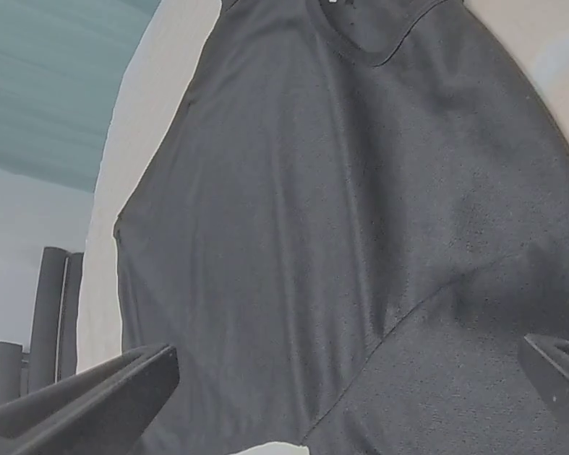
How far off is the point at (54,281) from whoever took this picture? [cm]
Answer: 216.9
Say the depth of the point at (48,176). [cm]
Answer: 237.1
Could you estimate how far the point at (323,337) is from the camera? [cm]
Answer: 20.4
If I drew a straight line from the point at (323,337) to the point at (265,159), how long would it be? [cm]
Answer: 14.6
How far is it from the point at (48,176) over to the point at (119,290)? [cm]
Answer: 226.3
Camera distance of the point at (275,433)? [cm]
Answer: 23.5
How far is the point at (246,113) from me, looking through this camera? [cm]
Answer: 33.4
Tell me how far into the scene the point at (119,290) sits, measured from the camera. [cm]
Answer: 60.7
